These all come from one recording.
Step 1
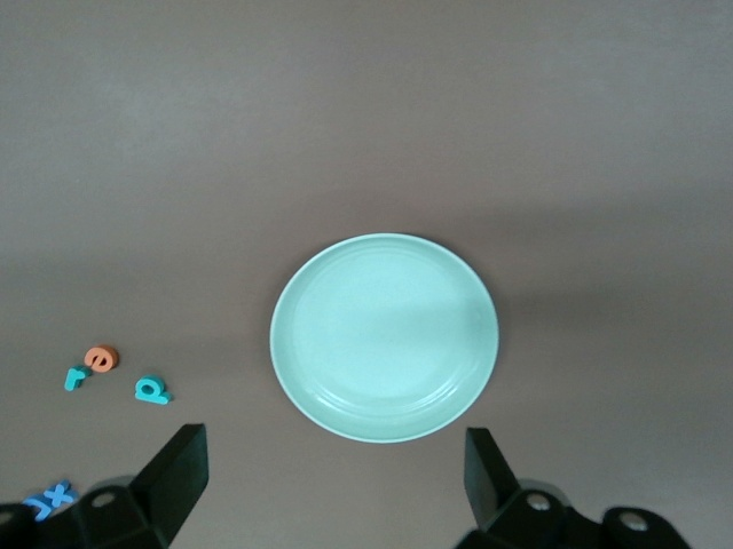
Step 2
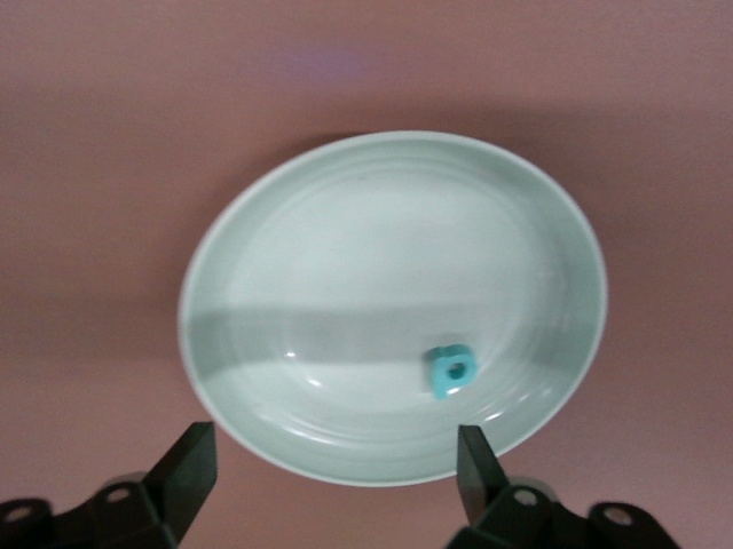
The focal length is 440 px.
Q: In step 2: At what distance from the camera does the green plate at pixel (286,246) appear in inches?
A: It's roughly 8.1 in from the lens.
